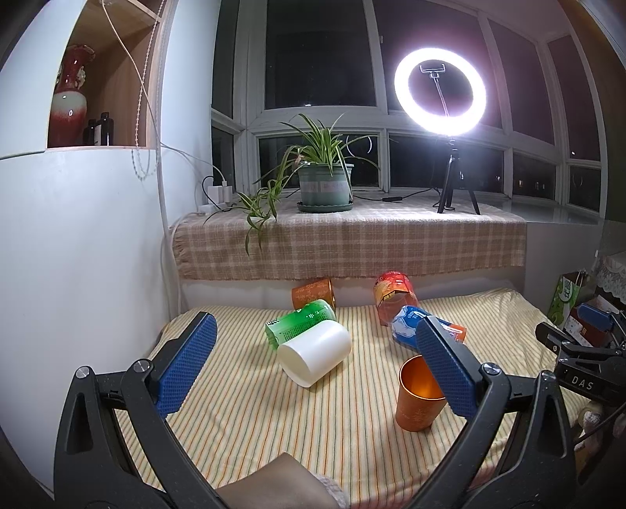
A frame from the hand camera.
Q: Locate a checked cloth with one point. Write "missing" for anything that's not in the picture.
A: (352, 246)
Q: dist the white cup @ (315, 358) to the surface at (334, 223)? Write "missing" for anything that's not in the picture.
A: ~0.278 m
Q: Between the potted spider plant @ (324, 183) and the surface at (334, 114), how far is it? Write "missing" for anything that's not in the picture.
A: About 0.735 m, straight-line.
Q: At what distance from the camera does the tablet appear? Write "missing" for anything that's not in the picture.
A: missing
